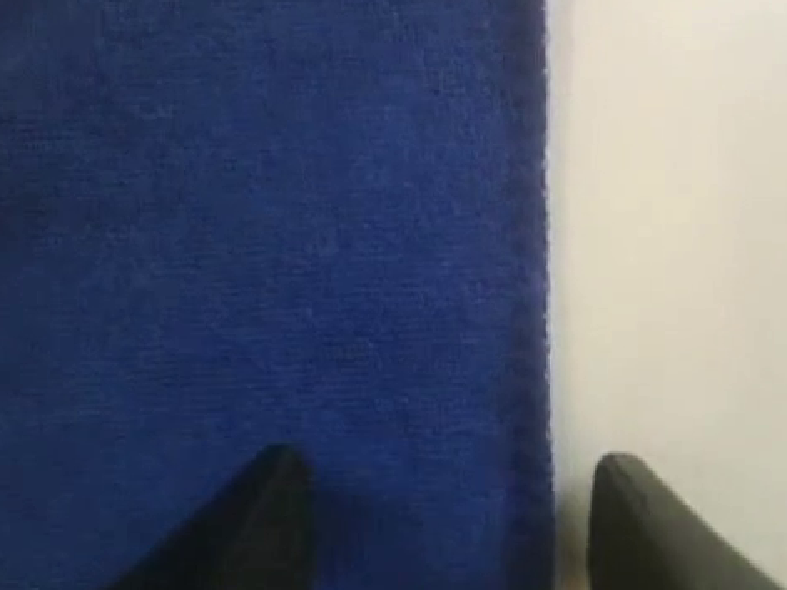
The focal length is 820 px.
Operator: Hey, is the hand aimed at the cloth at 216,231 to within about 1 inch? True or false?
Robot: false
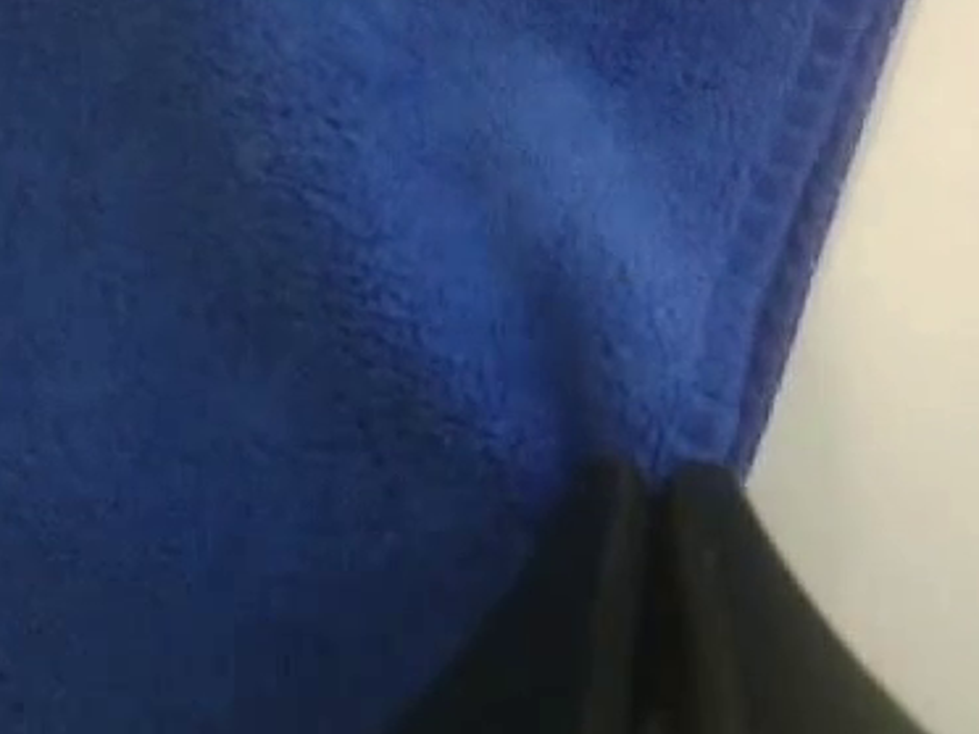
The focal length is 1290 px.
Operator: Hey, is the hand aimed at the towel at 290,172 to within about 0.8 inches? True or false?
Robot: false
